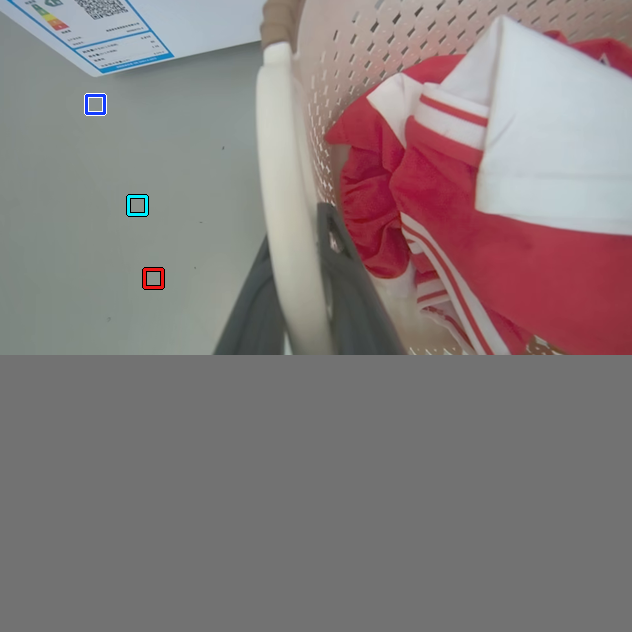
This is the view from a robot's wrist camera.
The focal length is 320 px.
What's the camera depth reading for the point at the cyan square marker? 0.283 metres
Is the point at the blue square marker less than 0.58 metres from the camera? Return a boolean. true
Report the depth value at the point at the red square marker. 0.268 metres
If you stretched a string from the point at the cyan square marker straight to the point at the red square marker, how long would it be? 0.067 metres
